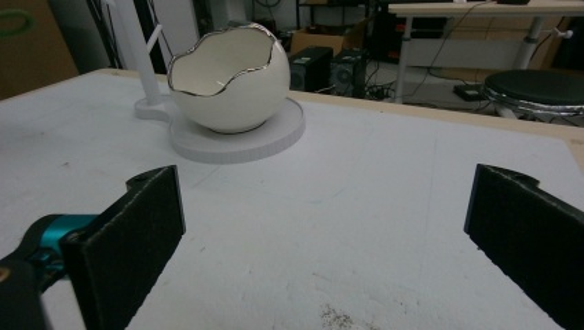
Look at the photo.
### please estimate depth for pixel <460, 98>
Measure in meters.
1.989 m

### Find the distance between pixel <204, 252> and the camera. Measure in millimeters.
219 mm

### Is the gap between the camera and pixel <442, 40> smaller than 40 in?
No

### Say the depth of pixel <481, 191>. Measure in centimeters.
8.3 cm

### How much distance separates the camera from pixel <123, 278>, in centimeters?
6.0 cm

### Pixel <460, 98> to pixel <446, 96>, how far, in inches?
3.3 in

